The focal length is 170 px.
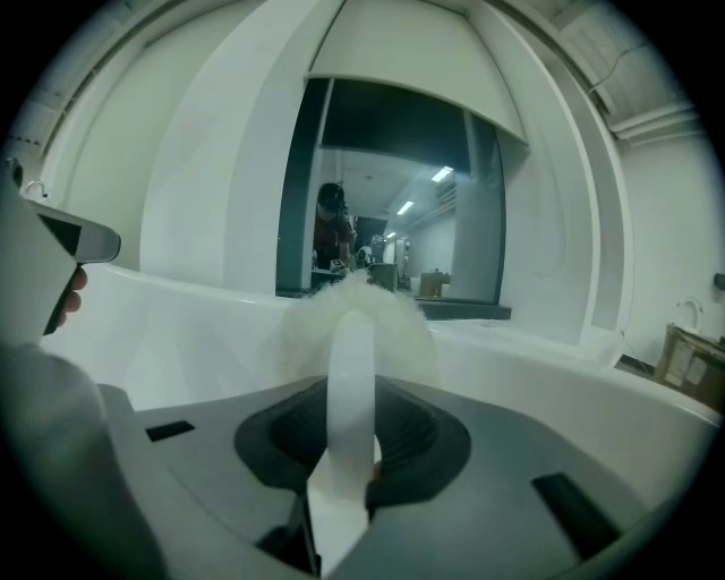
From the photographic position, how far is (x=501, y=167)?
526 millimetres

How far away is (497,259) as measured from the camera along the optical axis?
1.977 feet

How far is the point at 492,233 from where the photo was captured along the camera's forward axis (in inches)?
24.34

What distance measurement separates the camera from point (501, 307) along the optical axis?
0.542 metres

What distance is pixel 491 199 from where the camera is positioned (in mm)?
599

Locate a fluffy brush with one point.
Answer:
(360,308)

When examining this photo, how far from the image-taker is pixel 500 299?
602mm

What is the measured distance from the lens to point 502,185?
538mm

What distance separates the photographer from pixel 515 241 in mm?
517
